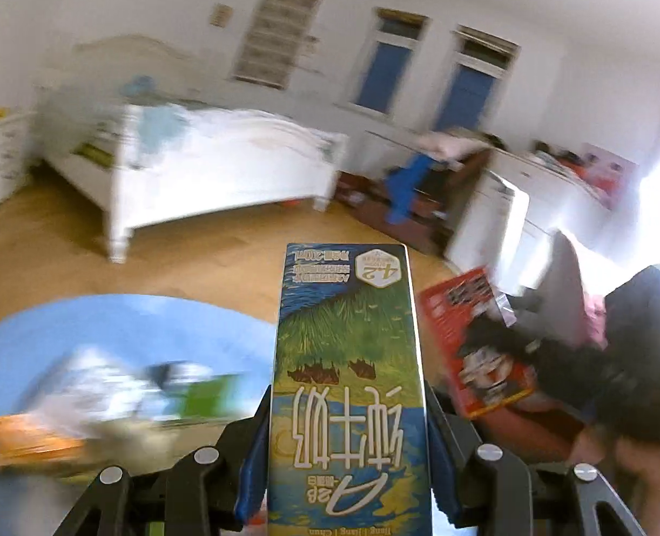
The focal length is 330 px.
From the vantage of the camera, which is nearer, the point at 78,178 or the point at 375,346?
the point at 375,346

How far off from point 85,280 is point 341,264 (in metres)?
1.480

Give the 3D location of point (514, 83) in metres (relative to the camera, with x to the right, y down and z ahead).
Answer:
(1.824, -1.962, 2.639)

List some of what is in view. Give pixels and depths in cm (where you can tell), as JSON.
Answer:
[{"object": "orange wrapper", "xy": [32, 443]}, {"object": "red box", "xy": [480, 349]}, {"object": "round blue rug", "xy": [5, 381]}, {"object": "white bed", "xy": [205, 176], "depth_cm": 163.8}, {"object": "wooden floor", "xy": [21, 241]}]

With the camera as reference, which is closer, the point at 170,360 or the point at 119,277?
the point at 170,360

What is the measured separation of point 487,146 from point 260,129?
6.033 feet

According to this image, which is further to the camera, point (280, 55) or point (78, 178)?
point (280, 55)

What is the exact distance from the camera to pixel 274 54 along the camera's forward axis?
3.512 meters

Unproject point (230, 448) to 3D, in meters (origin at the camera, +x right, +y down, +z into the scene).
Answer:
(-0.028, 0.049, 0.079)

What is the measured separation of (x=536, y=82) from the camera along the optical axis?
2.494 metres

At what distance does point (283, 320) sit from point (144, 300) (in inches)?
11.92

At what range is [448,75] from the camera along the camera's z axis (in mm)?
3022

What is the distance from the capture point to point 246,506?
6.3cm

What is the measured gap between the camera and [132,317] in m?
0.316

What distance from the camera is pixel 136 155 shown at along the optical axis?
46.48 inches

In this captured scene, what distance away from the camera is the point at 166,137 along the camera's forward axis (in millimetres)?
1266

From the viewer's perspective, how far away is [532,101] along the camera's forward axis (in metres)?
2.573

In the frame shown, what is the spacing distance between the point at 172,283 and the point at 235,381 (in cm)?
119.9
